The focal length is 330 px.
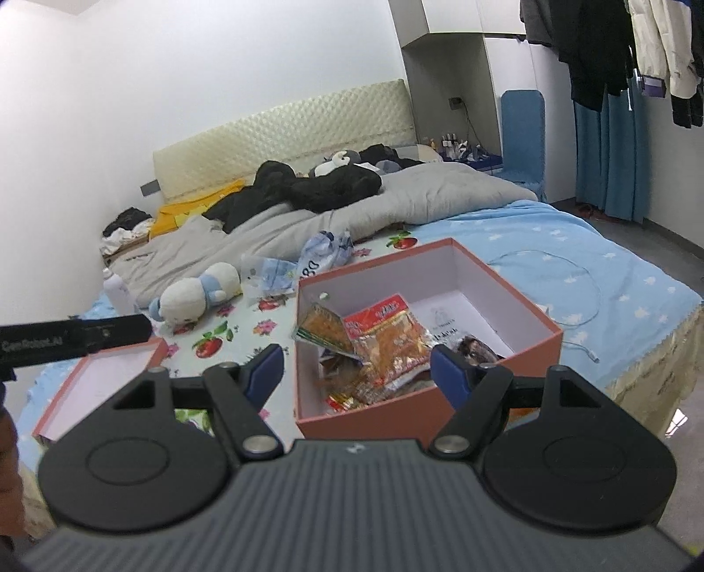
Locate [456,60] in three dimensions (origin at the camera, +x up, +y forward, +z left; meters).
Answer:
(1.466, 1.839, -0.687)

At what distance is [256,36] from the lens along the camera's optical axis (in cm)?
170.5

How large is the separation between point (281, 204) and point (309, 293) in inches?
24.88

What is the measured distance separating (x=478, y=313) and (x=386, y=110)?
6.101 feet

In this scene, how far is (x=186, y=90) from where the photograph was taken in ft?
5.82

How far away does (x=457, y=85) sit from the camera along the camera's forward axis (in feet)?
6.49

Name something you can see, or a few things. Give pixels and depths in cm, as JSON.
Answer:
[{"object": "bed", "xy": [572, 246], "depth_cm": 67.7}, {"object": "green-edged packet", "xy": [321, 328], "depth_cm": 48.4}]

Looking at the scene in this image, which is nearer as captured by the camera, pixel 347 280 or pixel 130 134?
pixel 347 280

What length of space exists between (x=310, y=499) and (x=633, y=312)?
2.086 ft

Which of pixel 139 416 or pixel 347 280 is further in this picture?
pixel 347 280

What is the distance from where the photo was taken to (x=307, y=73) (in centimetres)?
188.3

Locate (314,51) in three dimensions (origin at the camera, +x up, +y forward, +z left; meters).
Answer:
(1.493, 1.821, 0.288)

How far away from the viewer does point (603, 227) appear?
5.858 feet

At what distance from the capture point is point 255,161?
2007 mm

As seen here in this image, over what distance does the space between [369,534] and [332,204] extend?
41.72 inches

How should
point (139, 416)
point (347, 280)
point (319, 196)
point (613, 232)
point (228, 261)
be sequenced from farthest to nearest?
point (613, 232), point (319, 196), point (228, 261), point (347, 280), point (139, 416)

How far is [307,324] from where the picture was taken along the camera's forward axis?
1.555 ft

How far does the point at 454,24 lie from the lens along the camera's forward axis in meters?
1.40
